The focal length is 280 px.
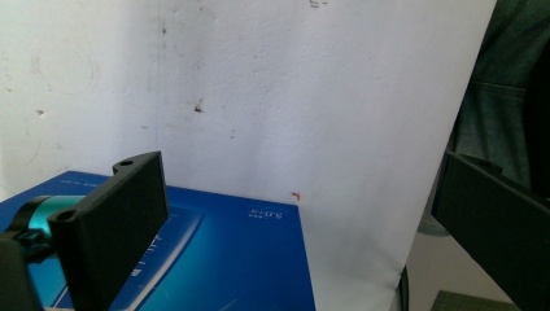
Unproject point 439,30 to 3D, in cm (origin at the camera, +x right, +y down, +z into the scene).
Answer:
(15.2, -11.6, 25.9)

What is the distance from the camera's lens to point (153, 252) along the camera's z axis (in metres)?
0.199

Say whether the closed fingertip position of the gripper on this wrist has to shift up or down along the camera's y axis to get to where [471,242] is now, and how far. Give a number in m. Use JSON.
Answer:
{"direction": "down", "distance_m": 0.019}

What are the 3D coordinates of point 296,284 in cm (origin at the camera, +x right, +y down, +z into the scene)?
(1.5, 8.9, 19.5)

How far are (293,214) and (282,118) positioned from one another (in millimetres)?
98

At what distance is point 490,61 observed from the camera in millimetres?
360

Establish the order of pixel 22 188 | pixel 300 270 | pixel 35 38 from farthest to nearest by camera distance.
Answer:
pixel 22 188 > pixel 35 38 > pixel 300 270

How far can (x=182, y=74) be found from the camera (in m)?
0.266

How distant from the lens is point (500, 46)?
35.0 centimetres

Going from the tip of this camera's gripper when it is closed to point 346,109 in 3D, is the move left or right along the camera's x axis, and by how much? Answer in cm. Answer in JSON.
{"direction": "right", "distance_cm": 6.2}

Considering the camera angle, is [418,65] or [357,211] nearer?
[418,65]

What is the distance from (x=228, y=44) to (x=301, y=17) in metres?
0.071

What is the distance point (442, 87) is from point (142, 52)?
29.0cm

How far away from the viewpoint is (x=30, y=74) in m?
0.263

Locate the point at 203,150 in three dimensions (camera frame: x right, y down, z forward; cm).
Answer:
(-7.4, -0.5, 28.8)

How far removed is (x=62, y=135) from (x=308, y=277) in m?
0.272

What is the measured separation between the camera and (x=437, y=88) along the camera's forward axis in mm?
275

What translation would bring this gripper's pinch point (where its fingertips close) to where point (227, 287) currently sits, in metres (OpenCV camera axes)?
(-0.041, 0.078, 0.070)

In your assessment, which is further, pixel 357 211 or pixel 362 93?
pixel 357 211

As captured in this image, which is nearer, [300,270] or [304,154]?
[300,270]

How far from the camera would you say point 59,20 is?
0.250 metres

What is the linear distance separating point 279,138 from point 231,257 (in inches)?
4.97

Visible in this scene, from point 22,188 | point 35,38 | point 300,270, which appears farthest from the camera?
point 22,188

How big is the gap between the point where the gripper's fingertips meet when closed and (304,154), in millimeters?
180

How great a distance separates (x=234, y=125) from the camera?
0.281m

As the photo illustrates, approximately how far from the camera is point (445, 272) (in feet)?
3.295

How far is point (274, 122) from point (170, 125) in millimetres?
103
